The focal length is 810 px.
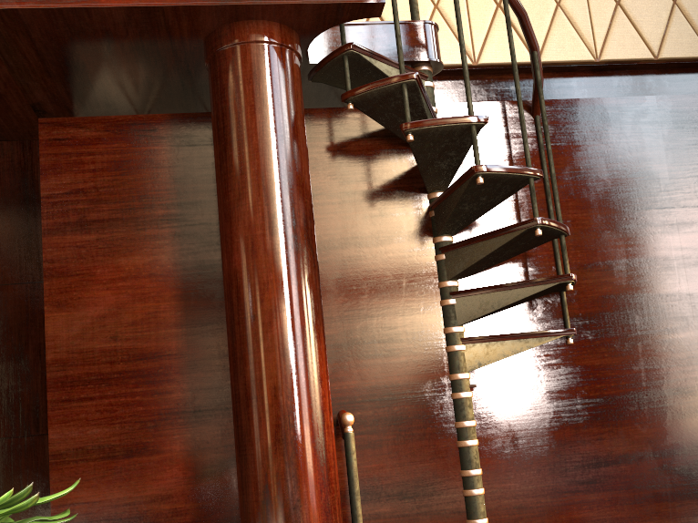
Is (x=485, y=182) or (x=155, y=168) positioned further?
(x=155, y=168)

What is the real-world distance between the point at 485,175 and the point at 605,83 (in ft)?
5.50

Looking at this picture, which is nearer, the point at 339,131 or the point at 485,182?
the point at 485,182

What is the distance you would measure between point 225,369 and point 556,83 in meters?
2.20

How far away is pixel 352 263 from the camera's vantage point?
290cm

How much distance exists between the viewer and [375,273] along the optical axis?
2902mm

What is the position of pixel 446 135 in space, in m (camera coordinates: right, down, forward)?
(0.32, -0.42, 2.68)

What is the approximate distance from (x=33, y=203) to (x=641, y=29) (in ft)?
9.54

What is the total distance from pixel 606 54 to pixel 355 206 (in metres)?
1.70

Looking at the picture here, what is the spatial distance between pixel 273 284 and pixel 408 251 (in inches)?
26.2

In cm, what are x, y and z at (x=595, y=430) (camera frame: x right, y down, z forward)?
(89, 61, 289)

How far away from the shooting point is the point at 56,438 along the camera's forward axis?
2.64 m

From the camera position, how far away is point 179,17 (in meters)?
2.57

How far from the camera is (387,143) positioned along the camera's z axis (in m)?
3.02

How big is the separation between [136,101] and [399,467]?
1700 millimetres

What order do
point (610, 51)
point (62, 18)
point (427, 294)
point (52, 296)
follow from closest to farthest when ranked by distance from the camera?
point (62, 18) → point (52, 296) → point (427, 294) → point (610, 51)

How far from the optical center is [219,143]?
2614 millimetres

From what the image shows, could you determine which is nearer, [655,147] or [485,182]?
[485,182]

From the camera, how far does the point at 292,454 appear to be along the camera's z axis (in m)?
2.35

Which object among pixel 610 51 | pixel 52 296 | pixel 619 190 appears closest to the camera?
pixel 52 296

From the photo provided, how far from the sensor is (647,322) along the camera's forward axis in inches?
118

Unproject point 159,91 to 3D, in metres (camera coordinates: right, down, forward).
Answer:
(-0.72, -0.64, 3.07)

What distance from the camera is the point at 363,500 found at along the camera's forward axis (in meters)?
2.72
